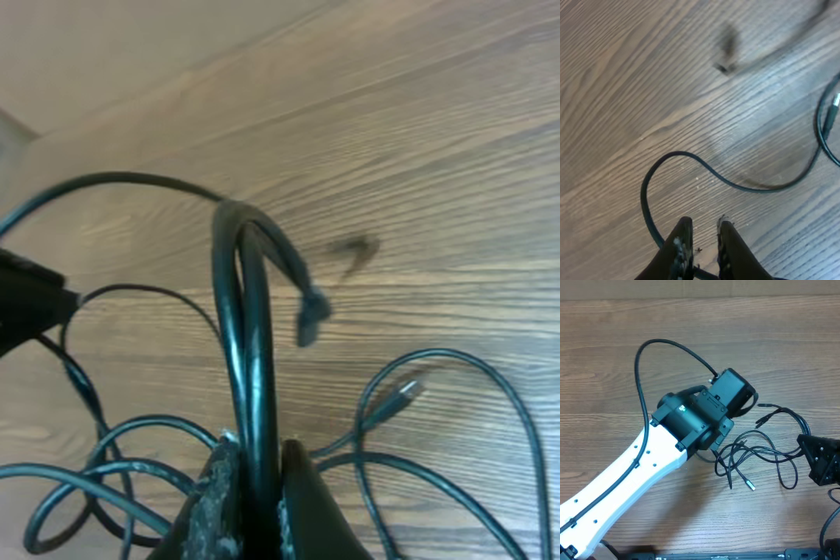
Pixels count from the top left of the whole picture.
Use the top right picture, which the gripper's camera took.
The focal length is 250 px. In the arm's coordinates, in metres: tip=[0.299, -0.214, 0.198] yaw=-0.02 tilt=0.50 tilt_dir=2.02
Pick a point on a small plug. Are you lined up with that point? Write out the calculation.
Small plug: pixel (837, 102)
Where the gripper would land: (749, 166)
Gap right in the image: about 0.091 m
Gap up in the image: about 0.073 m
Image right, in the arm's axes = (cos(yaw), sin(yaw)) = (cos(-0.02), sin(-0.02)) = (1.000, -0.020)
Image up, in the arm's axes = (-sin(yaw), cos(yaw)) = (0.020, 1.000)
Move = gap right * image right + gap up * image up = 0.091 * (1.000, -0.020) + 0.073 * (0.020, 1.000) = (0.092, 0.071) m
Goal = tip + move = (0.299, -0.214) + (0.092, 0.071) = (0.391, -0.143) m
Length of the move = sqrt(0.092^2 + 0.071^2) = 0.116 m
Lined up (within 0.02 m)? 0.116 >= 0.02, so no
